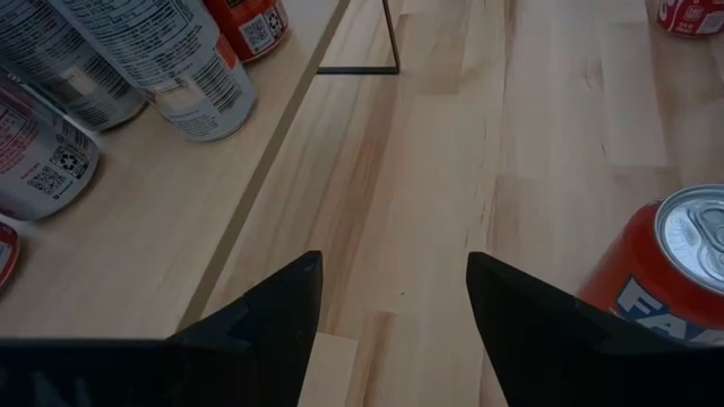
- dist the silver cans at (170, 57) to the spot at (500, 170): 28 cm
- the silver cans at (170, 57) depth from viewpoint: 18 cm
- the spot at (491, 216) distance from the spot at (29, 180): 32 cm
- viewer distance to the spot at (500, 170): 34 cm
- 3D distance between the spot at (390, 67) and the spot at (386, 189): 17 cm
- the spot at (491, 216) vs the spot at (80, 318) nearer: the spot at (80, 318)
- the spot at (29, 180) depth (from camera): 20 cm
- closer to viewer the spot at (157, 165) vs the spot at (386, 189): the spot at (157, 165)
